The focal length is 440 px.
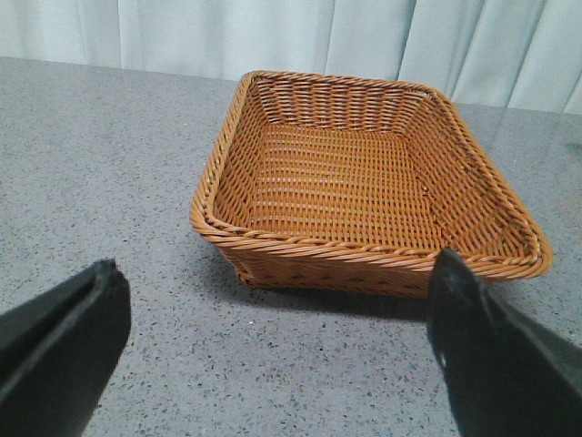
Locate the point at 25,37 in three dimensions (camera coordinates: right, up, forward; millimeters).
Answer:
(-397, 239, 671)

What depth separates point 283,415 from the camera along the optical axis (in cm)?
25.0

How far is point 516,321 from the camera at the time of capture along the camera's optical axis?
0.077m

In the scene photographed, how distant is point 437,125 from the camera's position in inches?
19.26

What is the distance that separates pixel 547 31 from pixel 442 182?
402 mm

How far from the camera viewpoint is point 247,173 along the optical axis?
418 millimetres

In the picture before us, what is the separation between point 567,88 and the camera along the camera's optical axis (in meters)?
0.711

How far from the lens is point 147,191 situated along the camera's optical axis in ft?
1.382

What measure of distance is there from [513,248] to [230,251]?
0.197 metres

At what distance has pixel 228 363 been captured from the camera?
0.274 metres

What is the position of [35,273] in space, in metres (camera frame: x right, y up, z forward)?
(-0.182, -0.054, 0.321)

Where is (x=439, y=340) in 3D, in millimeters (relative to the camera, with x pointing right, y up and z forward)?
(32, -31, 97)

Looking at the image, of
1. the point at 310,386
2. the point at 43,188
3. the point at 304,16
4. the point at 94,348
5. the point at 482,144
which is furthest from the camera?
the point at 304,16

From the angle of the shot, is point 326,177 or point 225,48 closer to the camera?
point 326,177

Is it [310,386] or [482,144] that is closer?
[310,386]

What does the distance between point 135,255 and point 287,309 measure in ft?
0.418

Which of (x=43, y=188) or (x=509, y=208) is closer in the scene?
(x=509, y=208)

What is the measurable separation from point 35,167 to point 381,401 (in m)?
0.378

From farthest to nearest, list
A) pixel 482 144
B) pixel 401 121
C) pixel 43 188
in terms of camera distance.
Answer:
pixel 482 144 > pixel 401 121 > pixel 43 188

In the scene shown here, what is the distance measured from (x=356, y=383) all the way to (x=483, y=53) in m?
0.587

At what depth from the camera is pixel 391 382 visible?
27.4cm

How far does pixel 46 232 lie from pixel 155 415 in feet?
0.627

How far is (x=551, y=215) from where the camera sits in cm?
45.8
